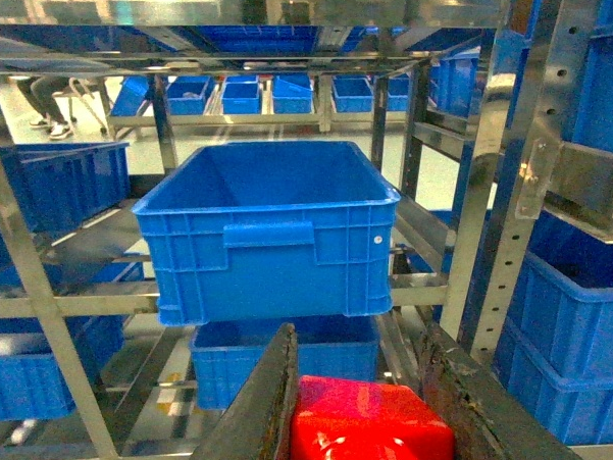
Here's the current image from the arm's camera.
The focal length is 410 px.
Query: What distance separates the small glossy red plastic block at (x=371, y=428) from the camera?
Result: 7.1 cm
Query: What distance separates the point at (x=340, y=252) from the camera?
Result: 50.8 cm
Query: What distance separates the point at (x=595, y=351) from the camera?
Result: 64.6 cm
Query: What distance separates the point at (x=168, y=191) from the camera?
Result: 59.4 cm
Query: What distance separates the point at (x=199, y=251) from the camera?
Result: 49.8 cm
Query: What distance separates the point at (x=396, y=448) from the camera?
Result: 7.0 cm
